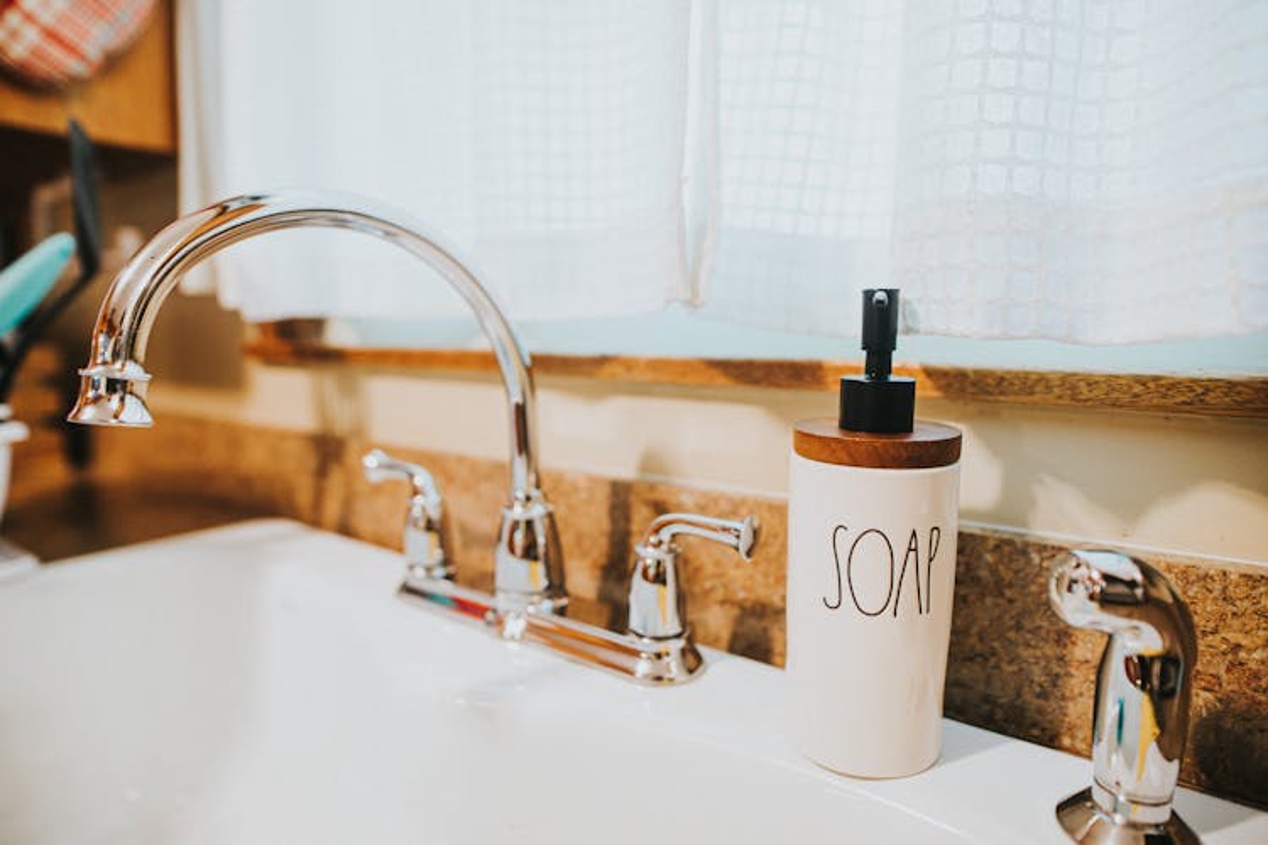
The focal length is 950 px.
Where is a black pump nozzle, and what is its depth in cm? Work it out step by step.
Position in the image: (876, 381)
Edge pixels: (878, 433), (879, 288)
Apparent span = √((879 − 878)² + (433 − 288)²) = 145 px
Actual span ≈ 5.8 cm
Distance = focal length × actual span / apparent span = 950 × 5.8 / 145 = 38.0 cm
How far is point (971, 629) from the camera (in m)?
0.447
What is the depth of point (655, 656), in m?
0.486
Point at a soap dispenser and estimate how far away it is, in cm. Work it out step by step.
Position in the image: (869, 570)
Edge pixels: (866, 776), (879, 289)
Apparent span = √((879 − 866)² + (776 − 289)²) = 487 px
Actual span ≈ 19.4 cm
Distance = focal length × actual span / apparent span = 950 × 19.4 / 487 = 37.8 cm
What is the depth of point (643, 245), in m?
0.484
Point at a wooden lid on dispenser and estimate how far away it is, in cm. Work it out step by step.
Position in the image: (878, 445)
Edge pixels: (793, 441), (959, 450)
Apparent span = √((959 − 793)² + (450 − 441)²) = 166 px
Actual span ≈ 6.4 cm
Distance = focal length × actual span / apparent span = 950 × 6.4 / 166 = 36.6 cm
